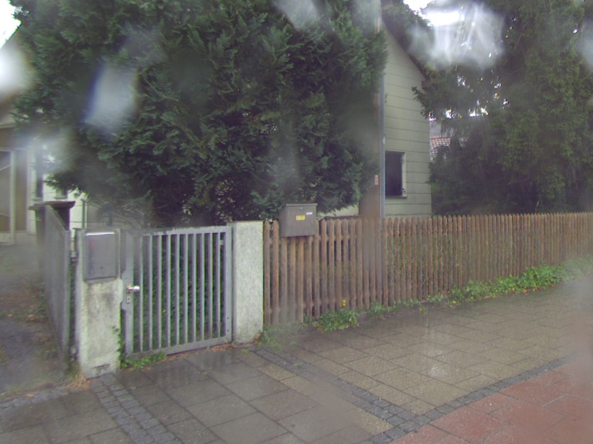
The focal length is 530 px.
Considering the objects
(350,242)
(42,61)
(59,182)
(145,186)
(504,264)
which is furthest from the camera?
(504,264)

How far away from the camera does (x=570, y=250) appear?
830 centimetres

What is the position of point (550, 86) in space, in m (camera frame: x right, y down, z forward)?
(4.69, -2.40, 9.13)

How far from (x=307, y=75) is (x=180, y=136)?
52.2 inches

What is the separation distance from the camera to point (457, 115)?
35.7 ft

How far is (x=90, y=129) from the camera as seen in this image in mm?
4994

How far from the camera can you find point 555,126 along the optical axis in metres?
8.82

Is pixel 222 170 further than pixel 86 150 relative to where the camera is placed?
No

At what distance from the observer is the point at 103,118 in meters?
4.88

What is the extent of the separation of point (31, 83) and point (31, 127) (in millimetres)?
660

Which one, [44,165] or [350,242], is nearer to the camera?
[350,242]

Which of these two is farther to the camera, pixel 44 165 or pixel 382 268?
pixel 382 268

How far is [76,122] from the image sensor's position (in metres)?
5.24

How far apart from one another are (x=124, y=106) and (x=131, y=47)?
0.50 metres

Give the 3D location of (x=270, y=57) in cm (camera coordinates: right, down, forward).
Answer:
(-23, -142, 471)

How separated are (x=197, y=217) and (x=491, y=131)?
687 cm

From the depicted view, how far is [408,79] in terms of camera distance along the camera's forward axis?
13.3 metres

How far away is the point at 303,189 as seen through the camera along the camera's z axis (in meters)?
5.78

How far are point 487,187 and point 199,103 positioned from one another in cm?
1193

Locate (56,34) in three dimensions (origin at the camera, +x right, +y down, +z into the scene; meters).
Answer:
(-2.12, -1.62, 4.90)

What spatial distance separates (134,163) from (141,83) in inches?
32.0

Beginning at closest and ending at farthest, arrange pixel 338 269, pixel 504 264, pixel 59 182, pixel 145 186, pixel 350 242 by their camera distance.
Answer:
pixel 145 186 < pixel 350 242 < pixel 59 182 < pixel 338 269 < pixel 504 264

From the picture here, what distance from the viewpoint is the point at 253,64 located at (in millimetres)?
4885
